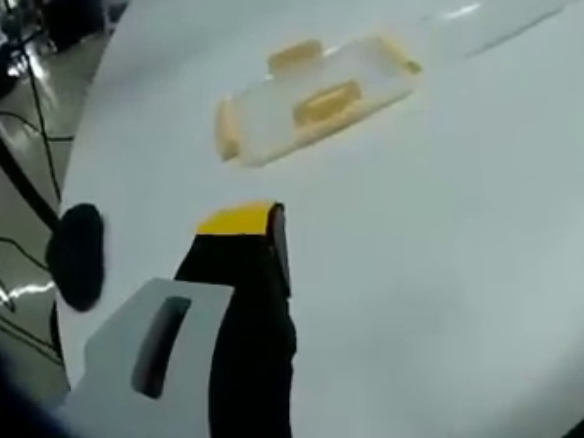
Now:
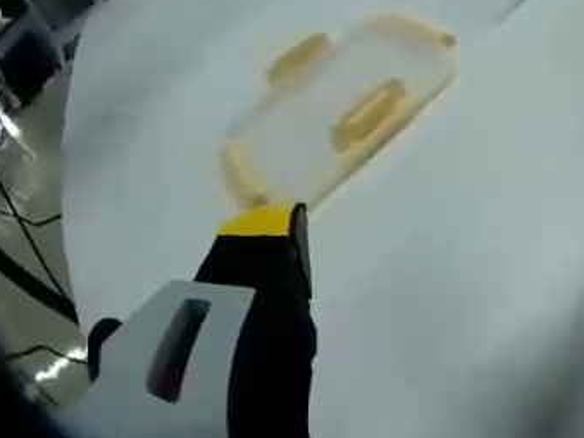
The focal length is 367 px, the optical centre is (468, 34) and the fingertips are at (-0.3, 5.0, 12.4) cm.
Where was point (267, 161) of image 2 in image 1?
[244, 122]
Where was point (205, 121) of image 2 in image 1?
[212, 90]
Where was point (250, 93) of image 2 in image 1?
[254, 77]
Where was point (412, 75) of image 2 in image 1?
[372, 84]
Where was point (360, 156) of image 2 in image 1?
[313, 133]
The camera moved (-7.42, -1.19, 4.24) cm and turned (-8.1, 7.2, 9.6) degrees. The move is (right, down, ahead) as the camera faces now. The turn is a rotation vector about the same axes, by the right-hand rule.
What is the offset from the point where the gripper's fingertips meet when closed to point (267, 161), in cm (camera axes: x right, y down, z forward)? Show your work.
Match in image 1: (244, 122)
Lens distortion: too large to triangulate
Depth by eye: about 21.6 cm
Right of the camera: about -14.0 cm
Down from the camera: about 8.8 cm
Offset = (right, down, depth) - fingertips = (-14.0, 8.8, 21.6) - (-0.3, 5.0, 12.4) = (-13.7, 3.8, 9.2) cm
Between the fingers? no
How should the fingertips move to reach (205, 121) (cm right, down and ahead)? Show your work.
Match in image 1: (212, 90)
Lens distortion: too large to triangulate
Depth by eye: about 24.9 cm
Right of the camera: about -22.6 cm
Down from the camera: about 7.5 cm
Offset = (right, down, depth) - fingertips = (-22.6, 7.5, 24.9) - (-0.3, 5.0, 12.4) = (-22.3, 2.5, 12.5) cm
Between the fingers? no
